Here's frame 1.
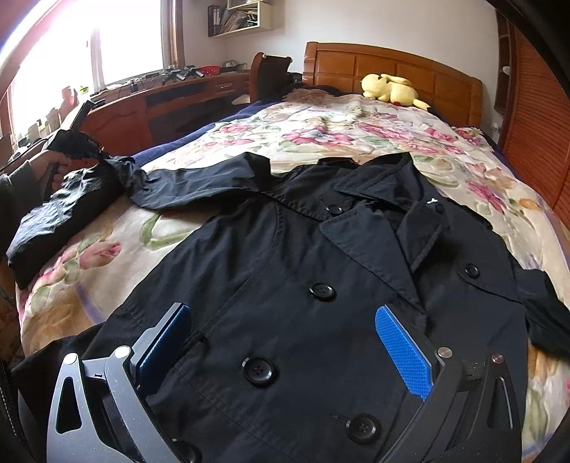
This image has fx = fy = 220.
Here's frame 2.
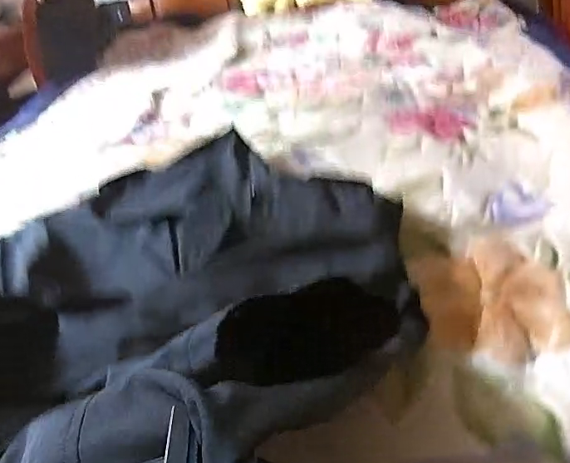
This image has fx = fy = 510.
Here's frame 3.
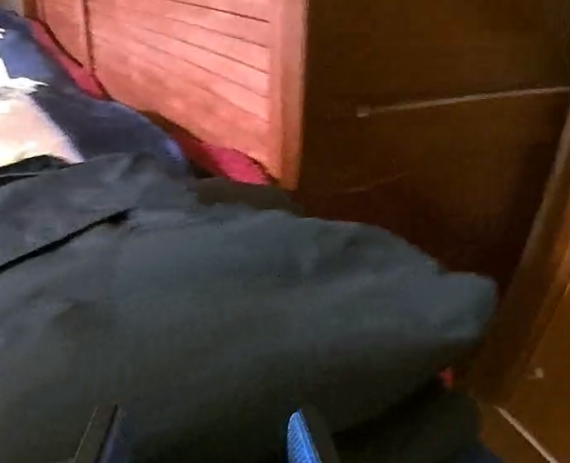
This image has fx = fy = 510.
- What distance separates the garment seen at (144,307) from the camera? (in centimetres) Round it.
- around 17cm
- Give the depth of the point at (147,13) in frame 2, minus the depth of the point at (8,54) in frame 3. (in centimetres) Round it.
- 77cm
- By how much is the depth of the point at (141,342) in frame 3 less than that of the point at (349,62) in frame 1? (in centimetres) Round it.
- 106cm
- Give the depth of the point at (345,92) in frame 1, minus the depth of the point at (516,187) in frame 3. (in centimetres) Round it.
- 59cm
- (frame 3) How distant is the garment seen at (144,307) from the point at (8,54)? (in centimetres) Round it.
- around 115cm
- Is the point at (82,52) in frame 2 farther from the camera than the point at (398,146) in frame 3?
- yes
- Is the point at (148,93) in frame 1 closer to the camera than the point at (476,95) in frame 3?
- no
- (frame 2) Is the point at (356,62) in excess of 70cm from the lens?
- yes
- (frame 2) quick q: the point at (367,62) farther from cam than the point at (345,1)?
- no
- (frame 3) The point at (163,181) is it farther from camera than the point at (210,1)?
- no
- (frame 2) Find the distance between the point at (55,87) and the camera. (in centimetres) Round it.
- around 138cm
